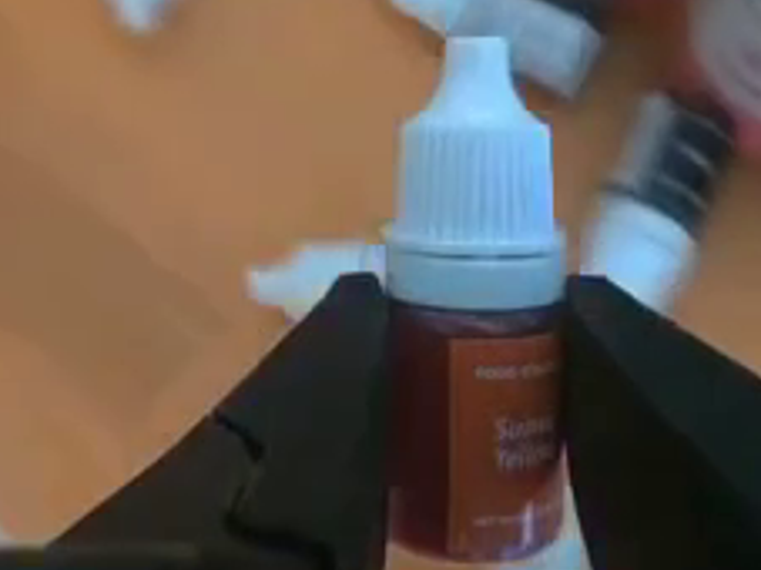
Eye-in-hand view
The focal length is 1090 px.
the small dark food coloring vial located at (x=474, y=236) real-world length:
5 centimeters
